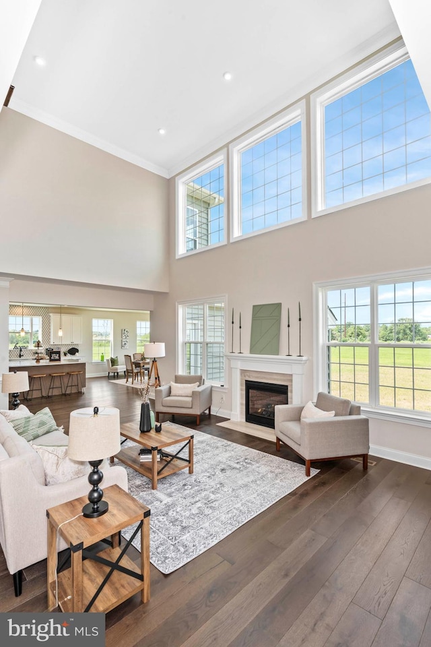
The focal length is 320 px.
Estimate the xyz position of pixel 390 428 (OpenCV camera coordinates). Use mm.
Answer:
(2289, 1380, 4129)

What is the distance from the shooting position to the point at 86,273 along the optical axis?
640cm

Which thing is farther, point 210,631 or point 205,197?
point 205,197

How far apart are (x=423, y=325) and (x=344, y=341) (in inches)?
40.8

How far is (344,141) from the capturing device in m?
4.84

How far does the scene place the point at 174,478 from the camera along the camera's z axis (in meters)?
3.54

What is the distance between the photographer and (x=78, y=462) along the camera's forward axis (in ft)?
7.89

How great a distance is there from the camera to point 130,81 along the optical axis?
504 cm

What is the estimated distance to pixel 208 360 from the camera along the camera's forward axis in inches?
273

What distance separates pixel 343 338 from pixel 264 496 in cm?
259

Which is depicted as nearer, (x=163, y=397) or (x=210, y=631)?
(x=210, y=631)

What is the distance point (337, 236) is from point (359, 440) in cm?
284

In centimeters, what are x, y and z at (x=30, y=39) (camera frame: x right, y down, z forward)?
(-252, -387, 430)

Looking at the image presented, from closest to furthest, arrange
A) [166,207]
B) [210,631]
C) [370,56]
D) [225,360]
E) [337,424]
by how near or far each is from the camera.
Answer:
[210,631]
[337,424]
[370,56]
[225,360]
[166,207]

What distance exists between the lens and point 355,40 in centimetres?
439

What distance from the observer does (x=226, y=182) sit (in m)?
6.42

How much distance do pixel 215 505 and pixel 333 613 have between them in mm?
1339

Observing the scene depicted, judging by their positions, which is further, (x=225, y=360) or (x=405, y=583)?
(x=225, y=360)

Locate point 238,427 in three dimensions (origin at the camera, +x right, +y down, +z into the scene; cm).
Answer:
(39, 182, 551)

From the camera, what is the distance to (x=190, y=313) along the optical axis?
746cm

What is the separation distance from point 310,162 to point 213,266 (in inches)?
105

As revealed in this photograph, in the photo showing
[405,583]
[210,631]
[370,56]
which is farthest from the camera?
[370,56]

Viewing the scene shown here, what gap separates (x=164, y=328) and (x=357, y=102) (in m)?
5.86
